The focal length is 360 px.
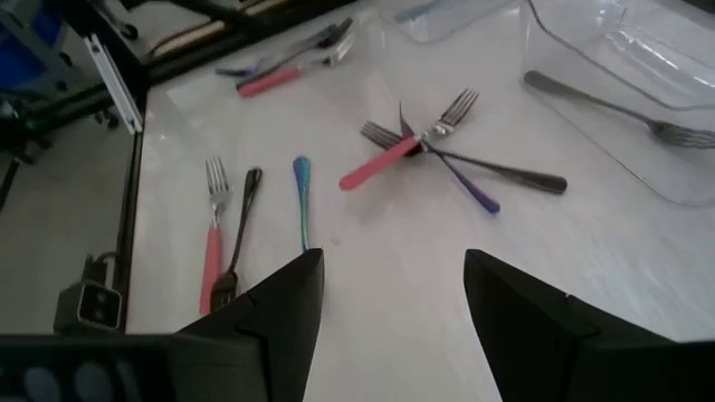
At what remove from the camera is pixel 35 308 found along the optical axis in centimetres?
152.4

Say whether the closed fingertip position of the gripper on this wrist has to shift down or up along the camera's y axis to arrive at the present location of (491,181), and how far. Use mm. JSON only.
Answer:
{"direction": "up", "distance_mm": 40}

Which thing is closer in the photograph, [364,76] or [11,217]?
[364,76]

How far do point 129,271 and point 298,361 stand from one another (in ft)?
1.357

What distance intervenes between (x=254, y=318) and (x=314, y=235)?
31.4cm

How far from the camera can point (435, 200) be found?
36.5 centimetres

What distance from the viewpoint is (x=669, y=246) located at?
0.287 m

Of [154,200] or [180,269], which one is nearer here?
[180,269]

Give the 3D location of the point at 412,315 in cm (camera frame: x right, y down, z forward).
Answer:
(4.3, 9.5, 30.5)

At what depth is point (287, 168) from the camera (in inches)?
17.36

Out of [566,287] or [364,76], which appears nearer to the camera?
[566,287]

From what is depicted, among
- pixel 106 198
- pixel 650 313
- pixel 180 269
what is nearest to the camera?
pixel 650 313

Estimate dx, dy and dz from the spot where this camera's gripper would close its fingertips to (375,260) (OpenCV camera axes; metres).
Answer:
(0.003, 0.036, 0.233)

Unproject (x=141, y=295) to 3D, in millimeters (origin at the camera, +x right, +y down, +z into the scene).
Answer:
(-237, 99, 384)

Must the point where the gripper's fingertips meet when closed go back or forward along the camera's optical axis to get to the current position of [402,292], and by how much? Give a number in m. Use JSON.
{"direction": "forward", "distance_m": 0.210}

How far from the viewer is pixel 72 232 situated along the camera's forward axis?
1748mm

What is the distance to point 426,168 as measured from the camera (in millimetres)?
390

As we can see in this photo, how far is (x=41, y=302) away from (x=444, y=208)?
6.296 feet

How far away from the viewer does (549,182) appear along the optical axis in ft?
1.118

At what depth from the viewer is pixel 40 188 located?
79.89 inches

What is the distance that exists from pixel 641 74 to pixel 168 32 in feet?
2.595

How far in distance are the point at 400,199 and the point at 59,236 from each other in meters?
2.066

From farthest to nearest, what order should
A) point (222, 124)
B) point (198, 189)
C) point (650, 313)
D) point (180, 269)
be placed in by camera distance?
point (222, 124) → point (198, 189) → point (180, 269) → point (650, 313)

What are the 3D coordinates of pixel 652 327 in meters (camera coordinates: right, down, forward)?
(0.211, 0.090, 0.259)

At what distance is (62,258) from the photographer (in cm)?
166.5

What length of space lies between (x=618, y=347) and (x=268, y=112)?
512mm

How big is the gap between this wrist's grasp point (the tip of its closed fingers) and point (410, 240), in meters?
0.239
